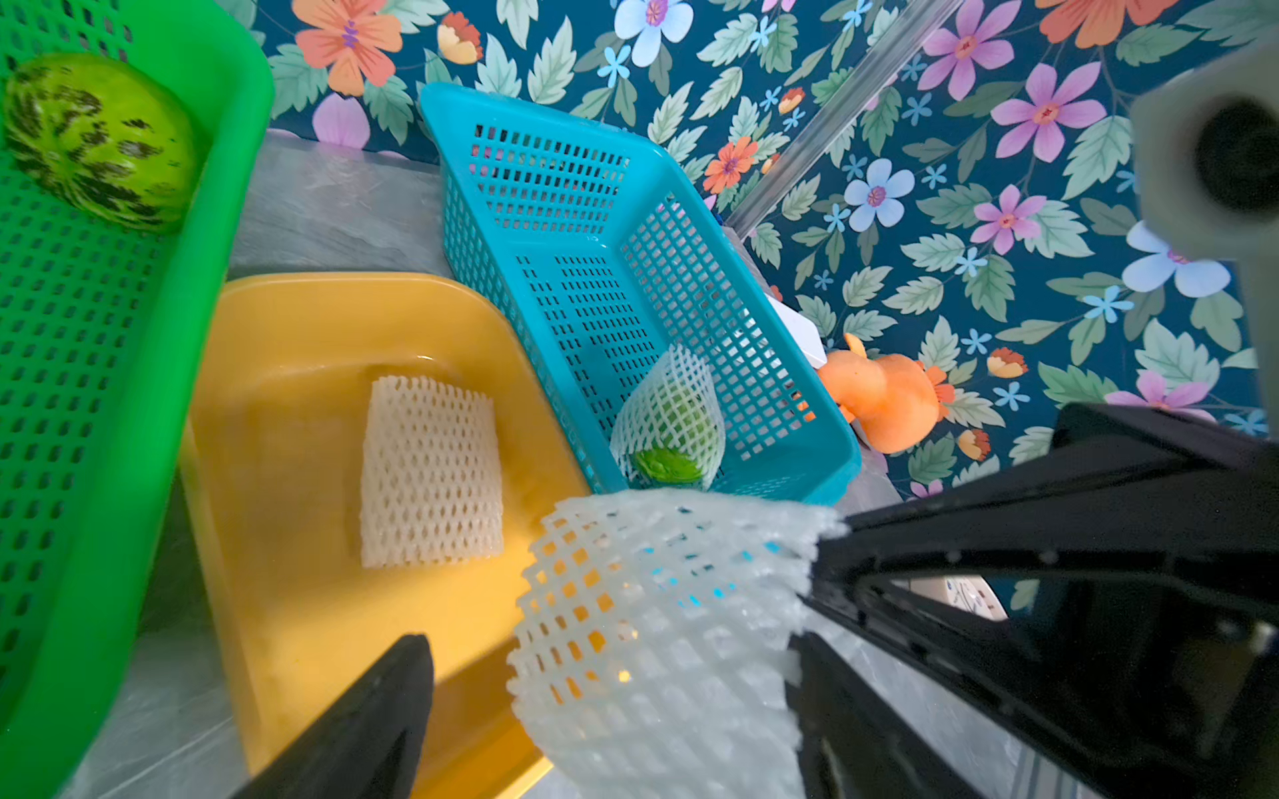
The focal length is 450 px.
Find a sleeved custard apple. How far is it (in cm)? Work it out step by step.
Location: (668, 425)
Endpoints: (618, 415), (722, 417)
Size in the image = √((722 − 618)² + (417 − 415)²) = 104 px
Actual size ≈ 7.6 cm
Distance from the camera = focal length × actual size / size in the image = 450 × 7.6 / 104 = 32.9 cm
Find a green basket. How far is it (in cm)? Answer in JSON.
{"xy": [235, 138], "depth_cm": 20.6}
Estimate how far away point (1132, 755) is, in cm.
8.3
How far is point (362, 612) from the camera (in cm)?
22.6
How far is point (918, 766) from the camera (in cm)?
6.2
